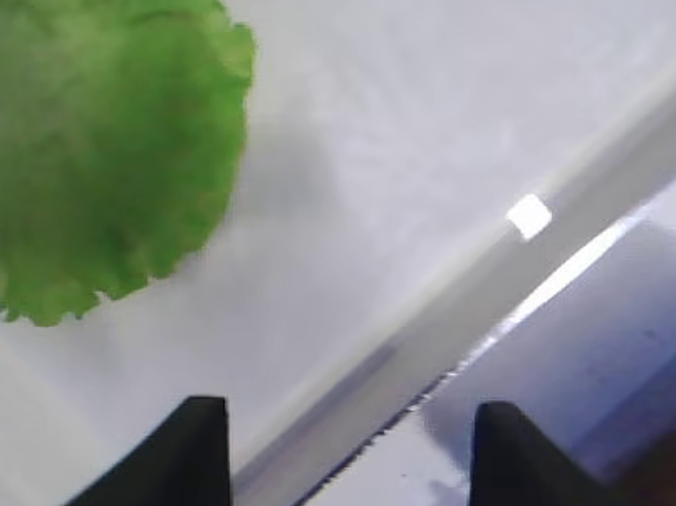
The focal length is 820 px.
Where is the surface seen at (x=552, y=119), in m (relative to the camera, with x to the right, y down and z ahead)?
(0.060, -0.037, 0.230)

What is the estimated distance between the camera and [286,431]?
0.797 feet

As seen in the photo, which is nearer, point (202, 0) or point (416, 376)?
point (202, 0)

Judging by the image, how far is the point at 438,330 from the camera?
0.791 feet

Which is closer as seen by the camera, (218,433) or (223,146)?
(218,433)

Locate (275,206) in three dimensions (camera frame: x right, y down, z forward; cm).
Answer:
(-1.8, -1.3, 23.4)

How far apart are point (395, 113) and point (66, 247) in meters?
0.095

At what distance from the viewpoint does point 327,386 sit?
24.0 centimetres

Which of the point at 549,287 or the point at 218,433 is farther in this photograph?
the point at 549,287

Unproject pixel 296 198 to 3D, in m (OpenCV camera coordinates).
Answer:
(-0.012, -0.015, 0.233)

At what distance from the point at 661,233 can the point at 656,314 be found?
2.3cm

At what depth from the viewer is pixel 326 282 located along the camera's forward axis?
0.236 meters

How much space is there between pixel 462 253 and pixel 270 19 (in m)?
0.084

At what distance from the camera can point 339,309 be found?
237 mm

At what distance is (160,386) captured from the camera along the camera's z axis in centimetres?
24.2

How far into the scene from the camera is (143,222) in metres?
0.216

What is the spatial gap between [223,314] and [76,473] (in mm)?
66

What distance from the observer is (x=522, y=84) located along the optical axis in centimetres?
22.9

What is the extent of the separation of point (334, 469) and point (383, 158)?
0.095 metres

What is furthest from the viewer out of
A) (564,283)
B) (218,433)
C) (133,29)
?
(564,283)

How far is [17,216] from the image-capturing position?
0.707 feet

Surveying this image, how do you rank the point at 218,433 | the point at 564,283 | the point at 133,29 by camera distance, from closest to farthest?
the point at 218,433 → the point at 133,29 → the point at 564,283

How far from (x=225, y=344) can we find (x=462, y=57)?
4.17 inches
